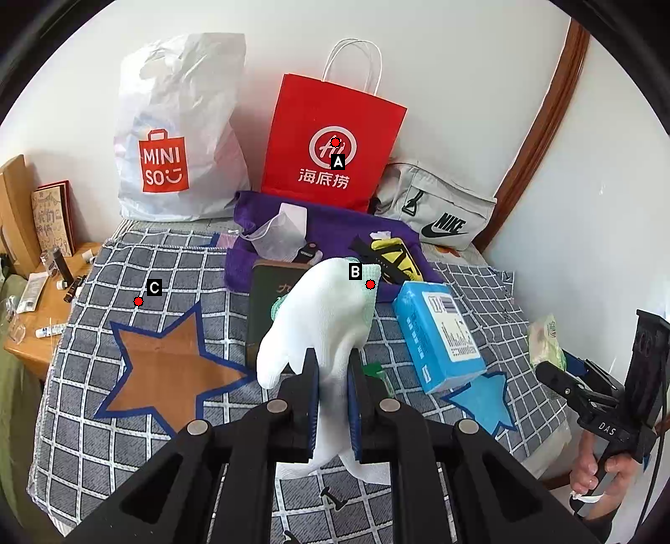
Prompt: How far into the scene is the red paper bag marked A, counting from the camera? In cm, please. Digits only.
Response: 40.2

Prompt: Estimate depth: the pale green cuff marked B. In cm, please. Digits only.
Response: 12.3

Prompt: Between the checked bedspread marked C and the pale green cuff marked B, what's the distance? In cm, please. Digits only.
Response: 31.1

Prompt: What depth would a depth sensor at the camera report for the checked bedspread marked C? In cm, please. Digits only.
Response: 27.1

